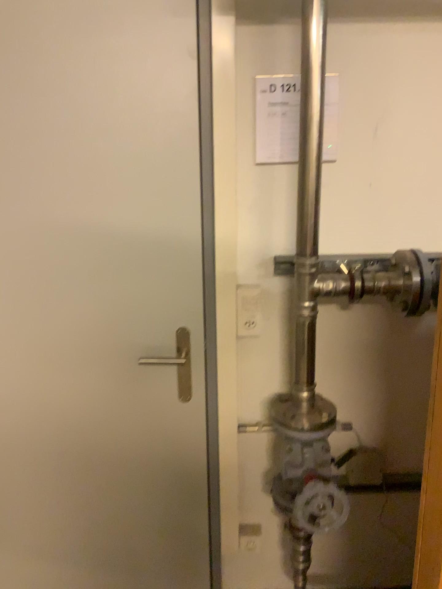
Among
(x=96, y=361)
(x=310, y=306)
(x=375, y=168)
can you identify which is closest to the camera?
(x=310, y=306)

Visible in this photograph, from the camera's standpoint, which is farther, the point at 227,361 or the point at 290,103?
the point at 227,361

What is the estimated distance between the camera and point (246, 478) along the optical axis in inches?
61.3

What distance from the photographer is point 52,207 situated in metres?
1.32

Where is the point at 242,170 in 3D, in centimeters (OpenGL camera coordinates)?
(6, 32, -132)

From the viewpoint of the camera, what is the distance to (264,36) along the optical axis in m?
1.23

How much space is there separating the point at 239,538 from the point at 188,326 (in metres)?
0.75

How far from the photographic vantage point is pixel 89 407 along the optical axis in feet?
4.81

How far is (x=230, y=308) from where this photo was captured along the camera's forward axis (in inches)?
54.5

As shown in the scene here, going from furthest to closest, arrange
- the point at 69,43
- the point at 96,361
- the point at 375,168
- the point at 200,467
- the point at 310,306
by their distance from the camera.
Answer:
1. the point at 200,467
2. the point at 96,361
3. the point at 375,168
4. the point at 69,43
5. the point at 310,306

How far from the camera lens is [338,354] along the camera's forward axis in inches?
57.1

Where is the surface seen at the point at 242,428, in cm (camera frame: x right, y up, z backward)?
(7, -43, -150)

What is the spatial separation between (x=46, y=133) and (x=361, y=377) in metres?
1.12

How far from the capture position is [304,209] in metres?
1.12

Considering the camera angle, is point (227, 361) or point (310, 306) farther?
point (227, 361)

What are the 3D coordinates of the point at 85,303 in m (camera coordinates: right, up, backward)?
(-0.38, -0.04, -1.39)

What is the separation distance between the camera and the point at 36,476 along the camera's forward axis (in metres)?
1.53

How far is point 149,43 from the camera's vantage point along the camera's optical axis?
4.01ft

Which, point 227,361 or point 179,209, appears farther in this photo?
point 227,361

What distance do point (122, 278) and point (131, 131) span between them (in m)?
0.39

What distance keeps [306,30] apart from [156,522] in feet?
4.80

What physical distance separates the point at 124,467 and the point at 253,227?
834mm

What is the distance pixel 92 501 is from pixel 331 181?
1213mm
